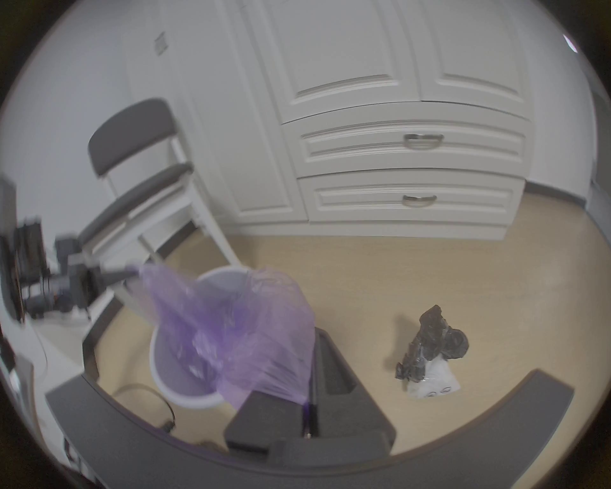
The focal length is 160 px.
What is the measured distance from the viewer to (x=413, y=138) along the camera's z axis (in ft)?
1.11

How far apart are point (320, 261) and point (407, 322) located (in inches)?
13.40

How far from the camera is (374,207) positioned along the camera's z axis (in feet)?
1.72

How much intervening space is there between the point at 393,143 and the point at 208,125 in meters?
0.64

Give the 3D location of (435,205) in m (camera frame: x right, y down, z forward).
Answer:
(0.418, -0.125, 0.437)

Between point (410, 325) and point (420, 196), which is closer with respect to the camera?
point (410, 325)

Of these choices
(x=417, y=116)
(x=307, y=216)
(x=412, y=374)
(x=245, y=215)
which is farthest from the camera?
(x=245, y=215)

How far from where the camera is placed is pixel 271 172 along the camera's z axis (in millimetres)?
560

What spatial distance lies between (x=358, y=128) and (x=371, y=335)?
1.740ft

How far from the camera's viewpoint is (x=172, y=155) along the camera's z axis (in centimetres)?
62.8

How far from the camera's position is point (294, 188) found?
0.58 metres

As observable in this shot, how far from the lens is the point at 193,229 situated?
3.716ft

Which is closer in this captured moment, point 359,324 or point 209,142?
point 359,324

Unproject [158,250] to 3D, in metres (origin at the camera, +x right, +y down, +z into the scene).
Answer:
(-0.988, 0.037, 0.878)

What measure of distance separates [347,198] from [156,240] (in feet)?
3.90

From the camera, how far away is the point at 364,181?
18.84 inches

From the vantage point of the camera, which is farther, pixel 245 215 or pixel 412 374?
pixel 245 215

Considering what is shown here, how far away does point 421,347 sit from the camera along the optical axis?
0.21 metres

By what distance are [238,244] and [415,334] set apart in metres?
0.82

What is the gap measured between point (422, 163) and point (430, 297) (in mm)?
370

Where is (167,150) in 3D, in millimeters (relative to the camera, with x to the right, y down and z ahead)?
(-700, -480, 612)

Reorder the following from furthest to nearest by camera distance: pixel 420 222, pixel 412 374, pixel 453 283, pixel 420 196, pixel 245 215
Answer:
pixel 245 215 > pixel 420 222 > pixel 420 196 > pixel 453 283 > pixel 412 374

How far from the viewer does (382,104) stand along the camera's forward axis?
31.4 cm
